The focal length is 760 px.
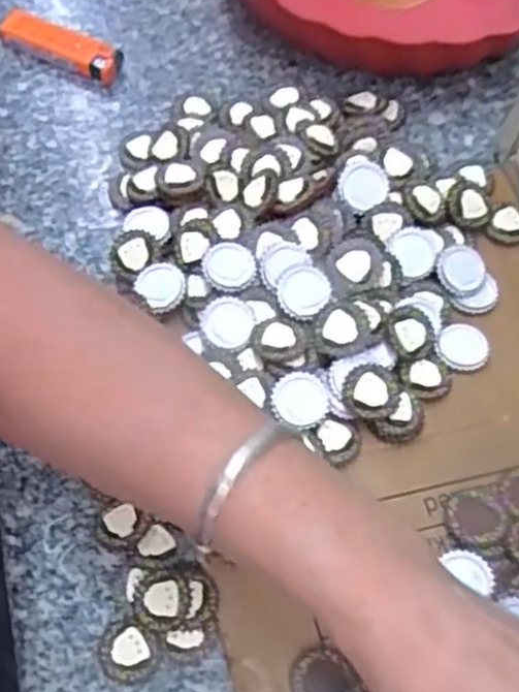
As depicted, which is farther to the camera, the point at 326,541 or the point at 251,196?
the point at 251,196

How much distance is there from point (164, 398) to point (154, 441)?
0.052 ft

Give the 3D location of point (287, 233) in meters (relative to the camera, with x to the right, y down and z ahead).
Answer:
(0.014, -0.057, 0.406)

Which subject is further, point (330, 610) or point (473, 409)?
point (473, 409)

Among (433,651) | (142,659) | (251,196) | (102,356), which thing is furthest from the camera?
(251,196)

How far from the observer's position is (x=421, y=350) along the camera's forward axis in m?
0.392

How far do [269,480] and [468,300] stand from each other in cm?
21.4

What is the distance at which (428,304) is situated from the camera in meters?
0.411

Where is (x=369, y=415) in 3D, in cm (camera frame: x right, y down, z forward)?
(5.3, 3.5, 36.9)

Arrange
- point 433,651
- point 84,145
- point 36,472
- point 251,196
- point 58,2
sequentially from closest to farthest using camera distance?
point 433,651 < point 36,472 < point 251,196 < point 84,145 < point 58,2

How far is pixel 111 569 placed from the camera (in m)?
0.348

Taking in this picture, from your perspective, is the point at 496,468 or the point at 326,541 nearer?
the point at 326,541

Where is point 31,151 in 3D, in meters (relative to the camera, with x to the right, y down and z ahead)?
(-0.139, -0.116, 0.468)

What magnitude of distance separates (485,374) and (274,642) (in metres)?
0.178

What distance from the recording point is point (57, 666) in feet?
1.063

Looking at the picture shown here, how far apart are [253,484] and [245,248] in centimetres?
18.7

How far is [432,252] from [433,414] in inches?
3.58

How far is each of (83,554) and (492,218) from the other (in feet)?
0.948

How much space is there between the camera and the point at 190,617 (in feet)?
1.067

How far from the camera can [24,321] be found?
10.08 inches

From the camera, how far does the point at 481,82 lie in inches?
20.25

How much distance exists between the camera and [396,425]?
1.226 feet

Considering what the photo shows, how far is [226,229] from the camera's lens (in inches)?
16.11
